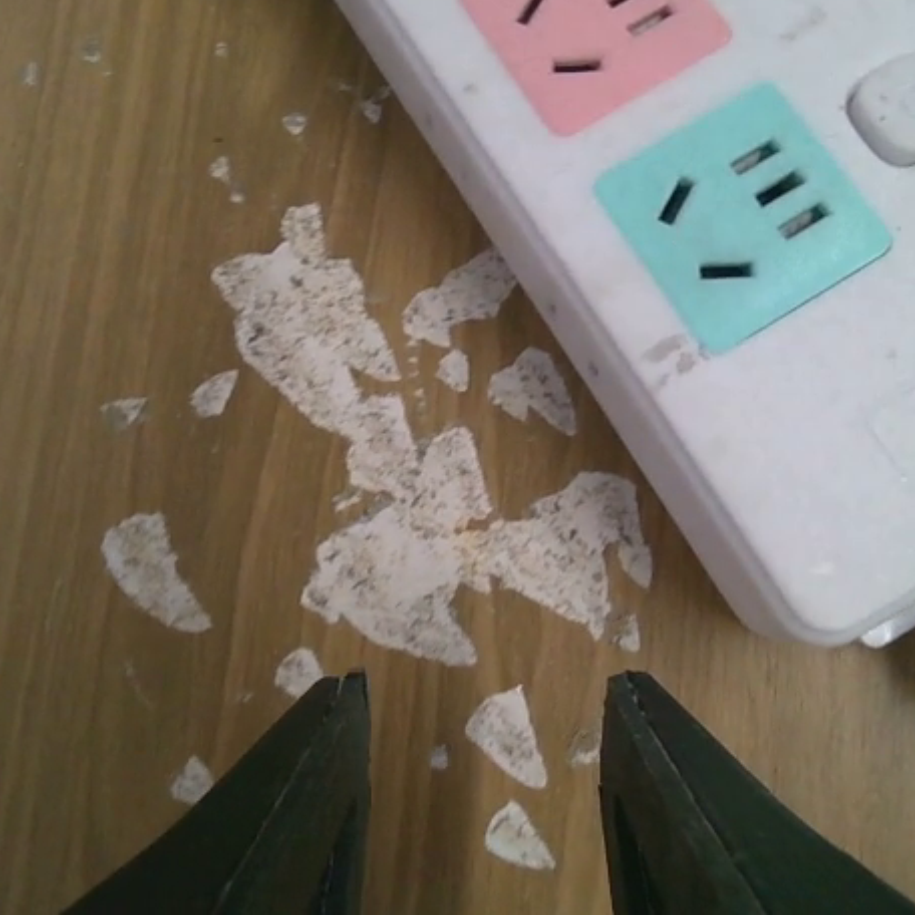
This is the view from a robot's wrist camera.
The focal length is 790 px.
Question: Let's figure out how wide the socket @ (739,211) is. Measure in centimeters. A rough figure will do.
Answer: 3 cm.

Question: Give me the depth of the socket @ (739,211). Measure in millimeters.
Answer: 119 mm.

